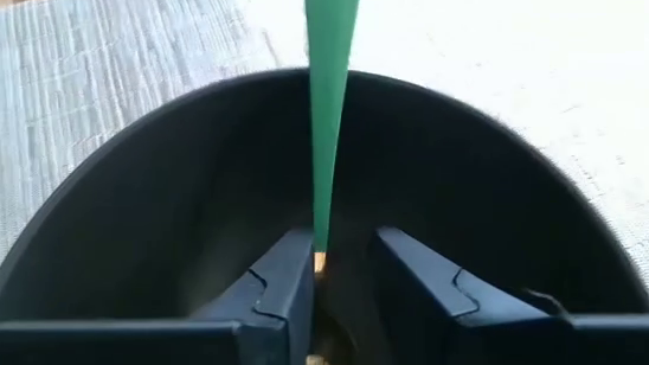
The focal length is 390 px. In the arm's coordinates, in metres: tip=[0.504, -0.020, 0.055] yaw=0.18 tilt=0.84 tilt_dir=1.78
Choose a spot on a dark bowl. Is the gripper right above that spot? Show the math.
Dark bowl: pixel (175, 205)
Where the gripper would land: (340, 278)
Offset right in the picture ≈ -0.055 m
Offset up in the picture ≈ 0.014 m
Picture right, in the arm's axes = (cos(yaw), sin(yaw)) = (cos(0.18), sin(0.18)) = (0.984, 0.179)
Picture up, in the arm's axes = (-sin(yaw), cos(yaw)) = (-0.179, 0.984)
Move = offset right × picture right + offset up × picture up = -0.055 × (0.984, 0.179) + 0.014 × (-0.179, 0.984) = (-0.057, 0.004) m
Target = tip + move = (0.504, -0.020) + (-0.057, 0.004) = (0.447, -0.016) m
Distance to move = √((-0.057)² + 0.004²) = 0.057 m
Lined up (within 0.02 m)? 0.057 ≥ 0.02, so no
